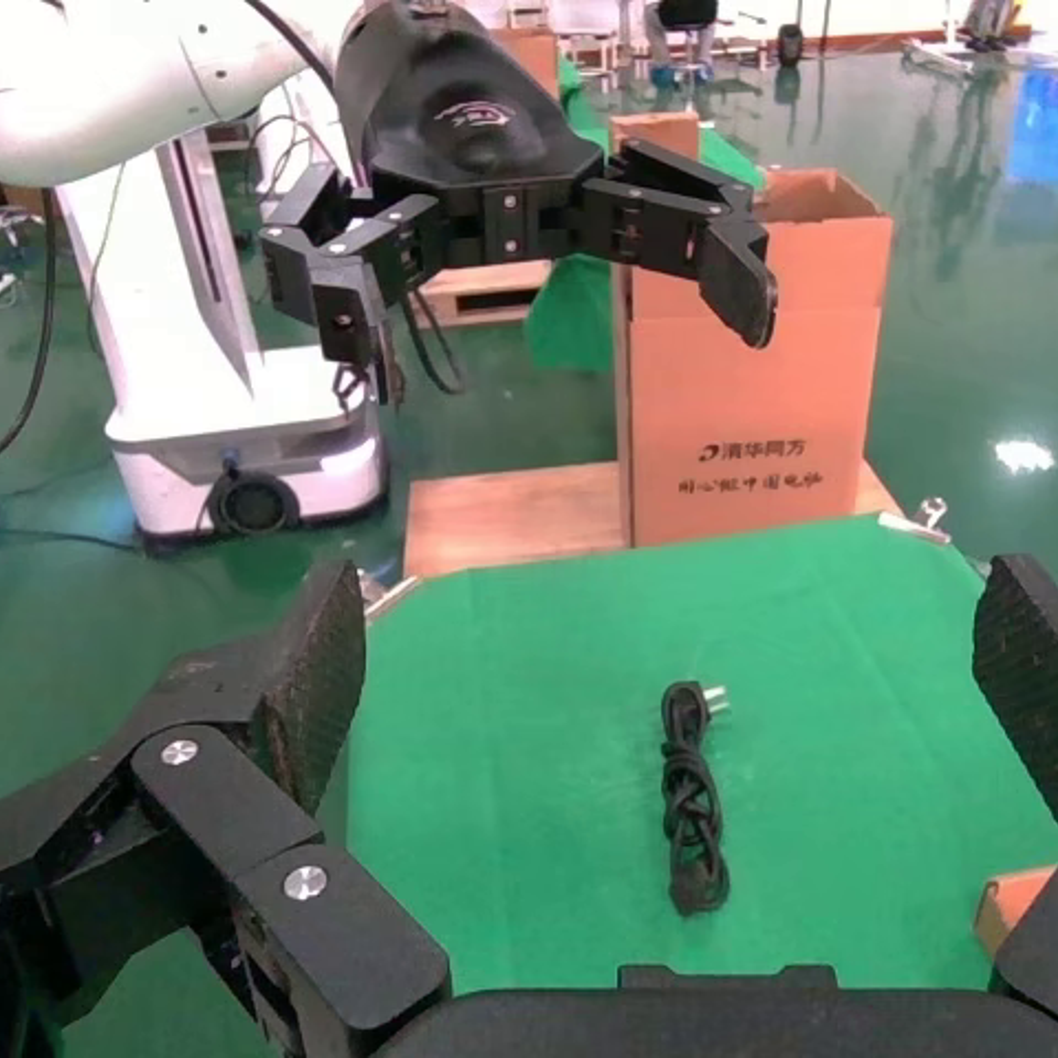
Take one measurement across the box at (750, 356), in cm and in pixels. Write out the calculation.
Physical size ~ 41.2 cm
Edges: (619, 359), (874, 355)
Apparent size = sqrt((874 - 619)**2 + (359 - 355)**2) = 255 px
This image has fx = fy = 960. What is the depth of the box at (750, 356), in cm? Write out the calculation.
Depth = focal length * physical size / apparent size = 960 * 41.2 / 255 = 155.1 cm
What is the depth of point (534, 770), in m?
0.744
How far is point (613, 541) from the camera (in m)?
2.127
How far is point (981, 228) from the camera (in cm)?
362.7
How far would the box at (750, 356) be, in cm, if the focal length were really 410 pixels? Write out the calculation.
Depth = focal length * physical size / apparent size = 410 * 41.2 / 255 = 66.2 cm
